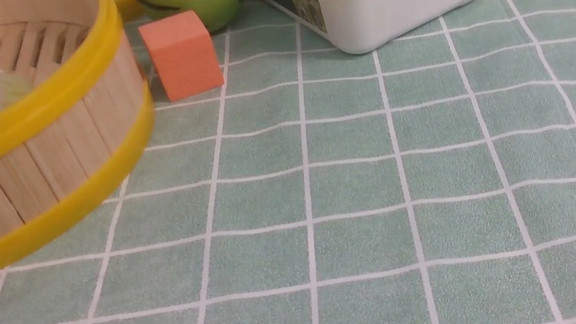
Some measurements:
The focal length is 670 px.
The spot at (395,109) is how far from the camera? Its depth is about 38.2 centimeters.
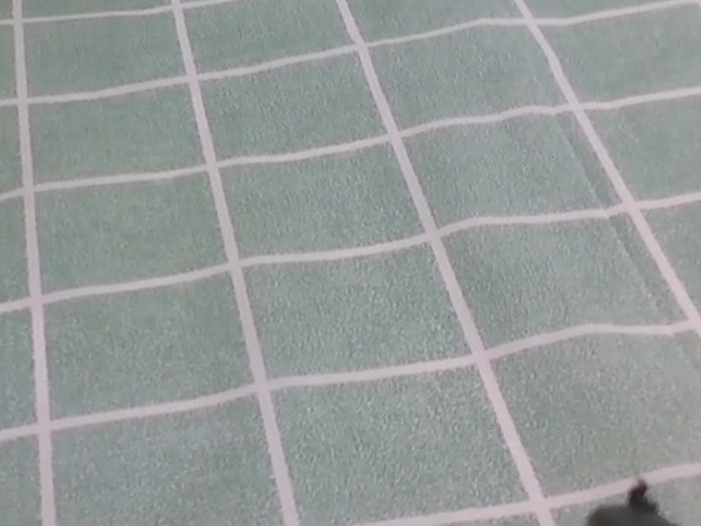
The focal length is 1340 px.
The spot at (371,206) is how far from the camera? Its depth is about 33.9 centimeters.
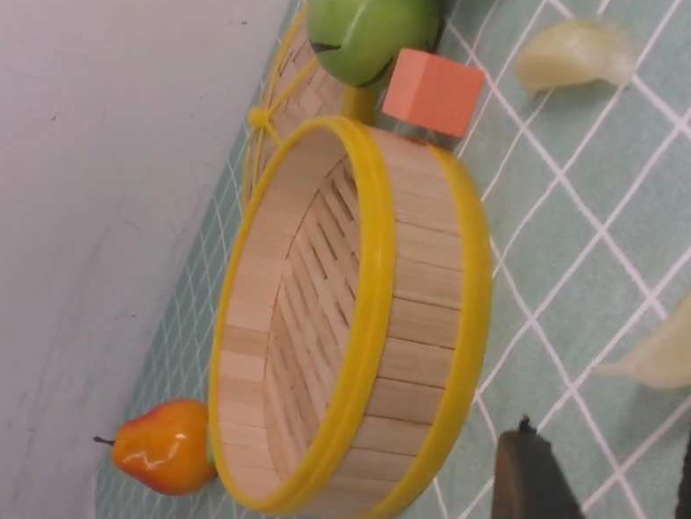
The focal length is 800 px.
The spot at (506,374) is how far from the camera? Its depth is about 36.1 centimeters.
